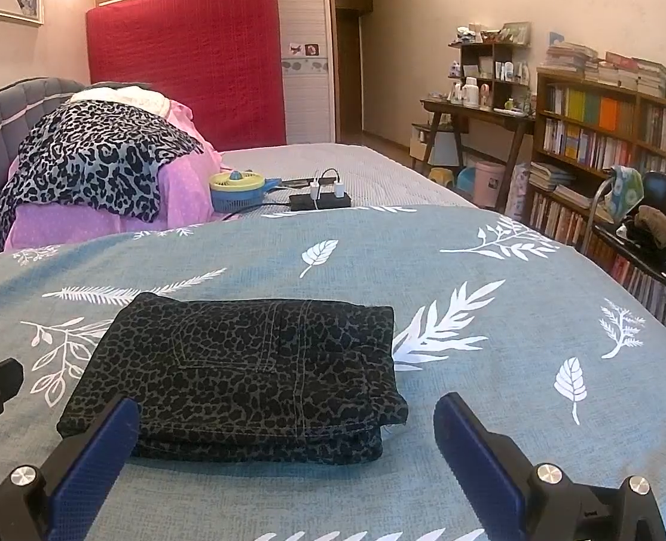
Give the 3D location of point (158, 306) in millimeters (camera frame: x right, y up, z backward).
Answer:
(-195, -40, -377)

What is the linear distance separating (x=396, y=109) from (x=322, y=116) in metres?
1.474

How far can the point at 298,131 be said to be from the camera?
11.572 ft

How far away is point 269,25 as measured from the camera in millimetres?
2734

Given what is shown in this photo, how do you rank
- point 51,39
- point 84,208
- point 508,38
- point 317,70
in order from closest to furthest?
point 84,208 < point 51,39 < point 508,38 < point 317,70

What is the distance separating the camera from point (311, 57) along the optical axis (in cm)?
334.0

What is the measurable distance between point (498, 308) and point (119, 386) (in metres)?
0.465

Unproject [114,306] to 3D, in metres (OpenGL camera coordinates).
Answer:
(-0.314, -0.049, -0.463)

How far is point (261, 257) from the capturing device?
0.565 metres

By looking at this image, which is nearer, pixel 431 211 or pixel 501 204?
pixel 431 211

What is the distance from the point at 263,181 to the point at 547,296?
1.075 metres

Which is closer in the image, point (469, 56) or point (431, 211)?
point (431, 211)

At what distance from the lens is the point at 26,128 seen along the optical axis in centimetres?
124.2

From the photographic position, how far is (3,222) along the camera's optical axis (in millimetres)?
861

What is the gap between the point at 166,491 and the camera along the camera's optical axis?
234mm

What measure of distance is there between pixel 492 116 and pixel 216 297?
98.72 inches

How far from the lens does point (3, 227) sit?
85.7cm

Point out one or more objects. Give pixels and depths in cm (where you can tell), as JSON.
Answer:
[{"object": "larger-spotted leopard garment", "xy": [90, 167], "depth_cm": 82.0}, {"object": "small yellow-and-blue fan", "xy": [237, 190], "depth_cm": 123.9}, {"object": "pants", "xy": [240, 376], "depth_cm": 29.5}, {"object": "black power strip", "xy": [320, 201]}]
